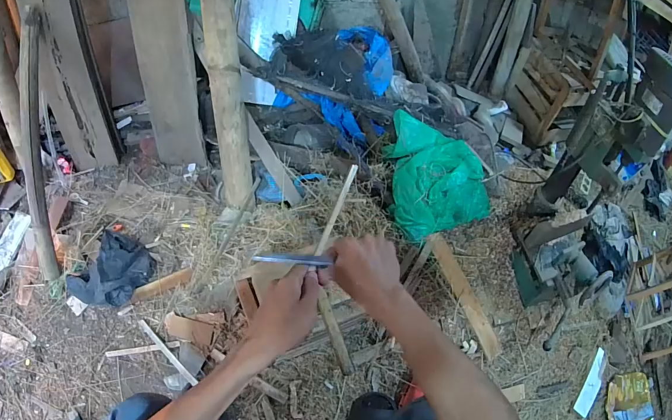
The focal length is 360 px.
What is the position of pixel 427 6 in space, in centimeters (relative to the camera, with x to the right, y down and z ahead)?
(41.9, -82.1, 131.2)

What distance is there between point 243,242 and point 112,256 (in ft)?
1.194

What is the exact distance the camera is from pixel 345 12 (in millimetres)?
1347

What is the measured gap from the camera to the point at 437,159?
40.02 inches

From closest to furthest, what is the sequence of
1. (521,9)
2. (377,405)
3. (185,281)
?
(377,405) < (185,281) < (521,9)

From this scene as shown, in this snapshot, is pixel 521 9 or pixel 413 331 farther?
pixel 521 9

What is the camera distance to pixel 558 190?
897 mm

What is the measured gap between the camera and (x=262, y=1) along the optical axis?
1.093 m

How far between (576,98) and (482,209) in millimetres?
722

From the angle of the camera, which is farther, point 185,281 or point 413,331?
point 185,281

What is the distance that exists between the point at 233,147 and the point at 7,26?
42.51 inches

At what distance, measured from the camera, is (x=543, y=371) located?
86.2cm

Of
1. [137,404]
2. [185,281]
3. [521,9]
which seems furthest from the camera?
[521,9]

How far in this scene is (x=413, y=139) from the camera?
102.0 centimetres

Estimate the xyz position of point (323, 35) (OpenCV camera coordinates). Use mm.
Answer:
(-23, -555, 1070)

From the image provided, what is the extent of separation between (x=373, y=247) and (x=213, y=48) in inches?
25.18

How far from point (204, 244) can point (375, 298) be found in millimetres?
661

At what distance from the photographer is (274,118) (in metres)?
1.226

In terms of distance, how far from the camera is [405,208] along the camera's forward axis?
3.253 feet

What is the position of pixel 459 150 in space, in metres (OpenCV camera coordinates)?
(0.370, -0.166, 1.027)

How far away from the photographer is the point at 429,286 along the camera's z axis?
37.14 inches

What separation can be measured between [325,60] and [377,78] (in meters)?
0.256
